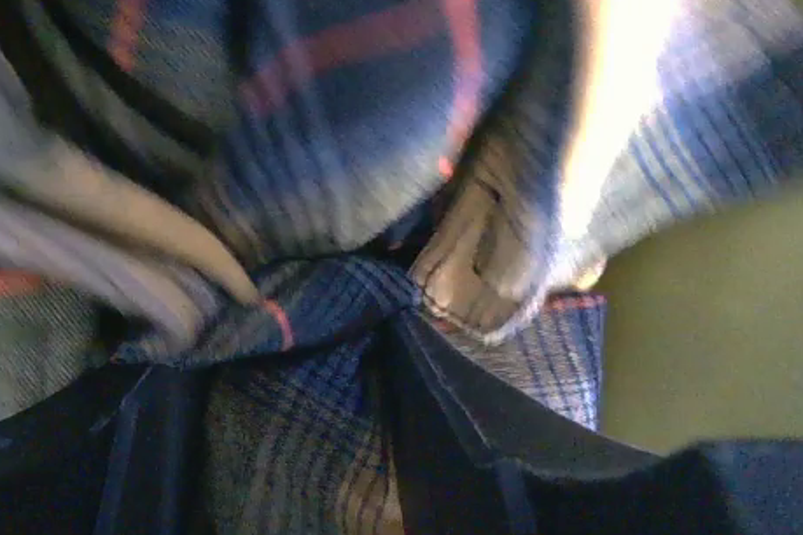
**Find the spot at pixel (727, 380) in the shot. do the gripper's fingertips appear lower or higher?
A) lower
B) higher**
B

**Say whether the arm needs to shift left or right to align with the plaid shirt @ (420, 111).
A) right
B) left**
A

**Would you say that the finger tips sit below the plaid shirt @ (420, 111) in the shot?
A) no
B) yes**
B

